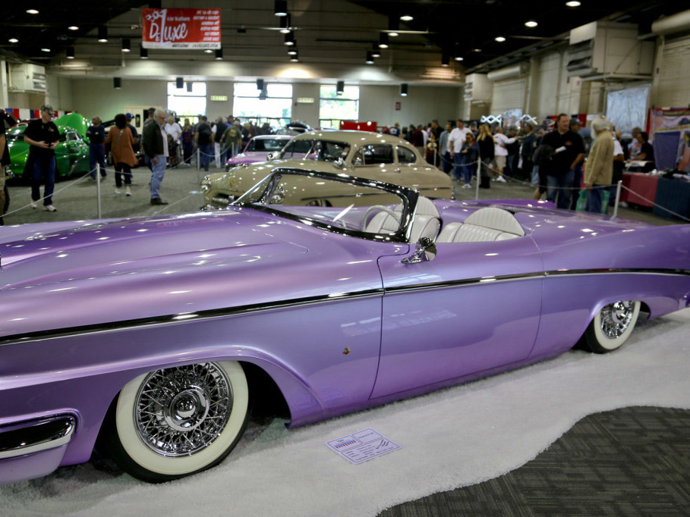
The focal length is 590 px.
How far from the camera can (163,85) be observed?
102 feet

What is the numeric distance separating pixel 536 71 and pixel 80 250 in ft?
70.3

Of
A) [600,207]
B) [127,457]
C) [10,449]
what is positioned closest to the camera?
[10,449]

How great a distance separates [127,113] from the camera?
26239mm

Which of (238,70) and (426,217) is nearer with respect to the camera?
(426,217)

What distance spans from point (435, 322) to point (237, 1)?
24814 millimetres

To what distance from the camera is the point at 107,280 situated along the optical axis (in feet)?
7.03

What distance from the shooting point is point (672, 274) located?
155 inches

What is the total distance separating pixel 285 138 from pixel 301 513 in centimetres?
1208

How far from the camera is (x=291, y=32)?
21.4 m

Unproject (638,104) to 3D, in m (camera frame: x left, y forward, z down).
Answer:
(-7.22, 14.91, -3.82)

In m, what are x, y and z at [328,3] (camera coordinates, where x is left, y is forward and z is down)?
(0.75, 25.96, -11.31)

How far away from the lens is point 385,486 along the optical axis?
2371 millimetres

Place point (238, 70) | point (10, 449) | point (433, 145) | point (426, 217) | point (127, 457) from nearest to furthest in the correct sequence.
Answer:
point (10, 449)
point (127, 457)
point (426, 217)
point (433, 145)
point (238, 70)

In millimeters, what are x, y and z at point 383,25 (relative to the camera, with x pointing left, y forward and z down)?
(-1756, 27020, -10703)

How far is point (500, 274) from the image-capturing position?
9.91 feet

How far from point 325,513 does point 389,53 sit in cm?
2894

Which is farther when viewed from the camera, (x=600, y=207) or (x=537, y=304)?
(x=600, y=207)

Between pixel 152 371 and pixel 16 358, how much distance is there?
45 cm

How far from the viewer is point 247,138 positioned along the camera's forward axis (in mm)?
21669

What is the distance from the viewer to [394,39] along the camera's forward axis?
2622 cm

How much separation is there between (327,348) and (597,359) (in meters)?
2.17

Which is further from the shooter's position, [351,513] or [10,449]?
[351,513]
